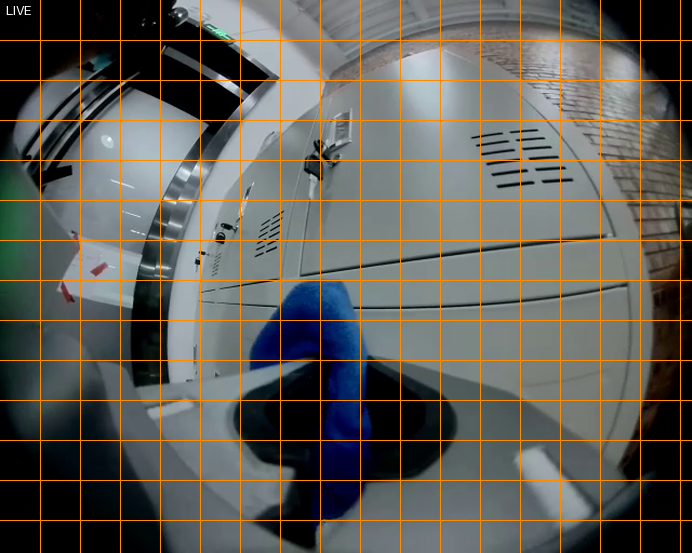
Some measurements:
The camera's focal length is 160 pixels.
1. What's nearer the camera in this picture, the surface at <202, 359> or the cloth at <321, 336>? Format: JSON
{"estimate": "cloth at <321, 336>"}
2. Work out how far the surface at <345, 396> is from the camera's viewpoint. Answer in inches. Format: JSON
{"estimate_in": 3.2}
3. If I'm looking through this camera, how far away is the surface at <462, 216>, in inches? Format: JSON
{"estimate_in": 3.5}
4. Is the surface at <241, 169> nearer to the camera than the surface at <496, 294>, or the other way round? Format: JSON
{"estimate": "surface at <496, 294>"}
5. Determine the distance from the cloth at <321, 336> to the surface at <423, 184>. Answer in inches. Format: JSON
{"estimate_in": 5.1}
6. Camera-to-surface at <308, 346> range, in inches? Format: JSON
{"estimate_in": 3.8}
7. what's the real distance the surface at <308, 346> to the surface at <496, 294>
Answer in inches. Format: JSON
{"estimate_in": 4.5}
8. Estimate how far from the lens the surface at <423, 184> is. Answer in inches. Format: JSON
{"estimate_in": 4.3}
